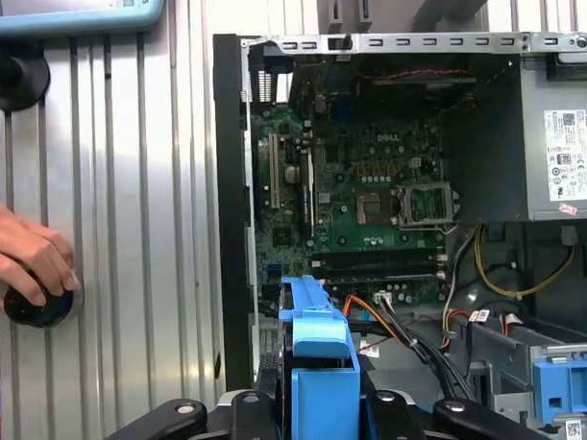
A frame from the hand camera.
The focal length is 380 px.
Which one's nearer, the spot at 79,77 or the black knob at 37,317?
the black knob at 37,317
Which one's nearer, the spot at 419,91 or the spot at 51,181?
the spot at 419,91
Which one's nearer, the spot at 247,121 or the spot at 117,402?
the spot at 247,121
Let me check the distance from the black knob at 37,317 to the spot at 54,83. Measure in cm.
27.8 cm
Find the distance between the spot at 484,18 and the camera. Measure in cm.
49.8 cm
